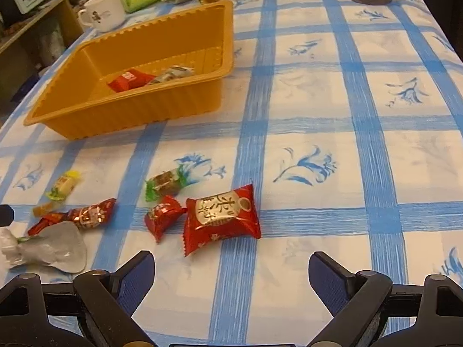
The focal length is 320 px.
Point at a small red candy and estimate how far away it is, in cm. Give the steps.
Location: (161, 215)
Edges: (149, 231), (177, 201)
Size in the image = √((177 − 149)² + (231 − 201)²) = 41 px
Actual size ≈ 3.7 cm
Depth = focal length × actual size / size in the image = 320 × 3.7 / 41 = 28.9 cm
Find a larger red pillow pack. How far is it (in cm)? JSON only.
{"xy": [220, 218], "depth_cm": 23.9}
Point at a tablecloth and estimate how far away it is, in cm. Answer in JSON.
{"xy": [374, 123], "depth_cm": 30.4}
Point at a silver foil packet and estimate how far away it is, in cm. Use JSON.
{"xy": [49, 248], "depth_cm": 27.0}
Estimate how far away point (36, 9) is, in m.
1.008
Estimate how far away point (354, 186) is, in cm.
26.5
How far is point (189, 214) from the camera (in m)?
0.260
